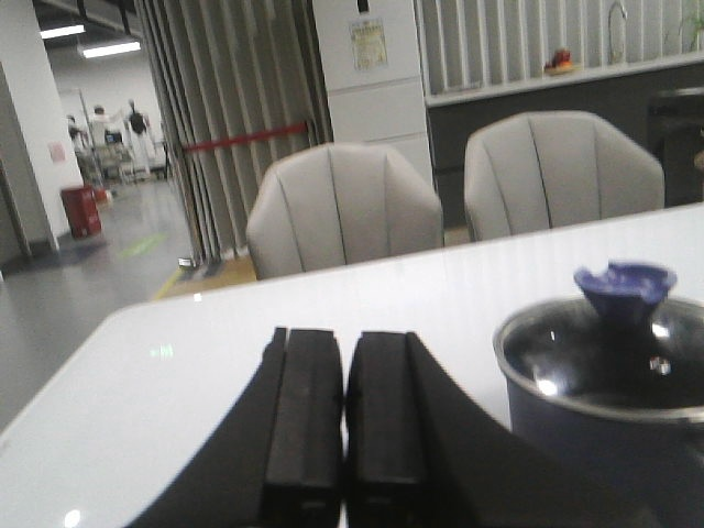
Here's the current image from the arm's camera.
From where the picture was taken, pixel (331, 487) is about 76 mm away.
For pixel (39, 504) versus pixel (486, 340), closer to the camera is pixel (39, 504).
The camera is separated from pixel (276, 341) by 107 mm.
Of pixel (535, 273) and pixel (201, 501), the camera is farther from pixel (535, 273).
